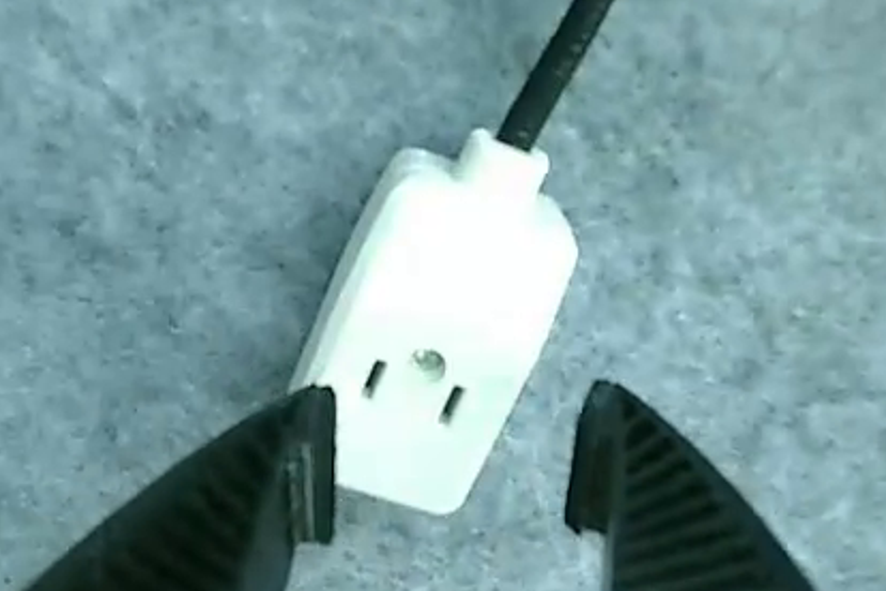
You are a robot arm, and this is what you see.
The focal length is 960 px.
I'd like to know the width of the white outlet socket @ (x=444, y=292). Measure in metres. Approximately 0.031 metres.
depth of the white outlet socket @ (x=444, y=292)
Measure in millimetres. Approximately 131 millimetres.
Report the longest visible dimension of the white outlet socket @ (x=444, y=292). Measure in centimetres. Approximately 5.6 centimetres.
